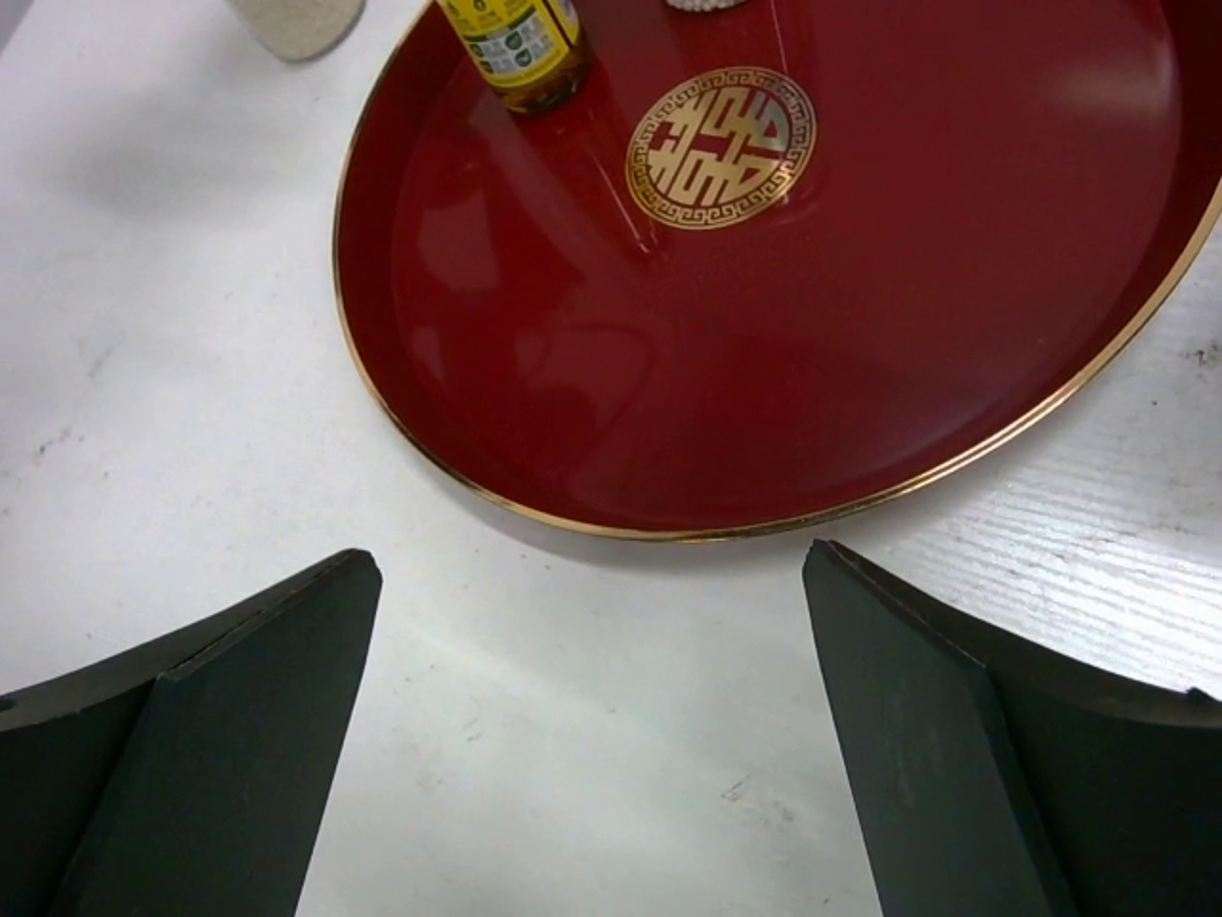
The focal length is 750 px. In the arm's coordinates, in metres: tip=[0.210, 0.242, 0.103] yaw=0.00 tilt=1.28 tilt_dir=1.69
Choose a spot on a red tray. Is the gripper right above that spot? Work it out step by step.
Red tray: pixel (652, 323)
Where the gripper would land: (705, 629)
Gap right in the image ≈ -0.011 m
Gap up in the image ≈ 0.103 m
Image right, in the arm's axes = (cos(yaw), sin(yaw)) = (cos(0.00), sin(0.00)) = (1.000, 0.000)
Image up, in the arm's axes = (-sin(yaw), cos(yaw)) = (0.000, 1.000)
Move = gap right × image right + gap up × image up = -0.011 × (1.000, 0.000) + 0.103 × (0.000, 1.000) = (-0.011, 0.103) m
New position = tip + move = (0.210, 0.242) + (-0.011, 0.103) = (0.199, 0.345) m
Length of the move = √((-0.011)² + 0.103²) = 0.104 m
Lined up (within 0.02 m)? 0.104 ≥ 0.02, so no
